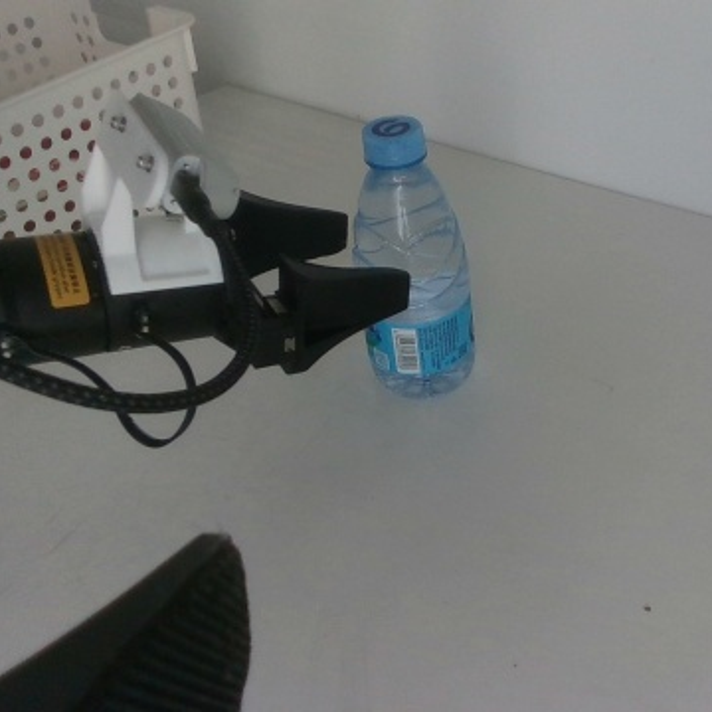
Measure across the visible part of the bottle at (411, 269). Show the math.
Actual span ≈ 16.5 cm
Edges: (388, 117), (430, 394)
Span in pixels = √((430 − 388)² + (394 − 117)²) = 280 px
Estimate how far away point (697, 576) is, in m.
0.439
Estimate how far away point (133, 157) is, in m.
0.354
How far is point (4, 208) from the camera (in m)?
0.590
